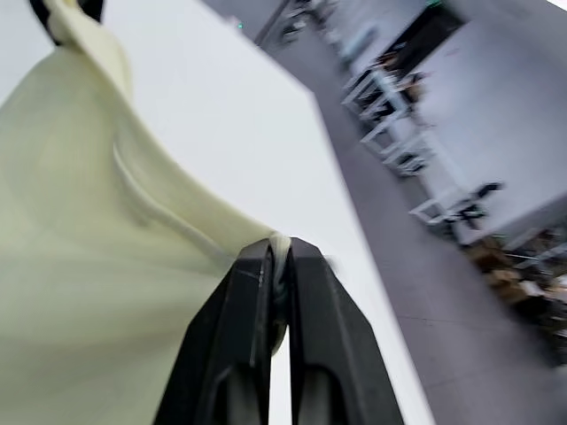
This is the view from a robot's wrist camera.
Say the depth of the point at (x=218, y=253). Give it in inches. Tell me briefly.
It's 4 inches away.
Work out how far the point at (x=328, y=274) is from the camera's viewpoint. Give it in inches. Tell me briefly.
That's 3 inches.
4 inches: is the point at (x=37, y=129) farther than that from the camera?
yes
Depth to the point at (x=151, y=205), please. Give it in inches. Tell me briefly.
It's roughly 5 inches from the lens.
what is distance of the point at (x=82, y=135) to the camera
Give it in inches. Tell me briefly.
It's about 6 inches away.
Give me the depth of the point at (x=83, y=22). Give it in inches. Tell me briefly.
Maybe 6 inches.
I need to know: is the point at (x=54, y=409) over 8.9 inches from the camera?
no
